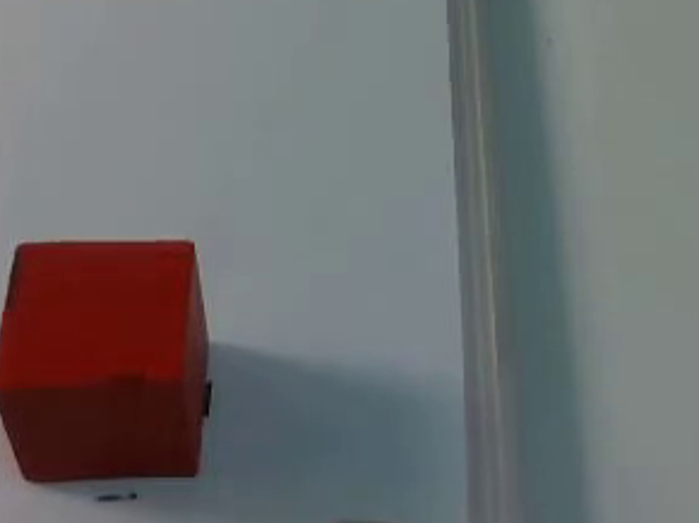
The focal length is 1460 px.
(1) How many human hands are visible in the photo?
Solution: None
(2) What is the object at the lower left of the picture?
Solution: It is a red cube-shaped block.
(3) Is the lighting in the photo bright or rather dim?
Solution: The lighting is rather dim, with soft shadows on the pale surfaces.
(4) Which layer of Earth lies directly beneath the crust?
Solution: The mantle lies directly beneath Earth's crust.
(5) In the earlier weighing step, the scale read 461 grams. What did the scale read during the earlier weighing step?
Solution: 461 grams
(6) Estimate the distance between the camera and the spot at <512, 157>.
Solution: 0.514 metres.
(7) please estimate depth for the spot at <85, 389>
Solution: 0.390 metres.
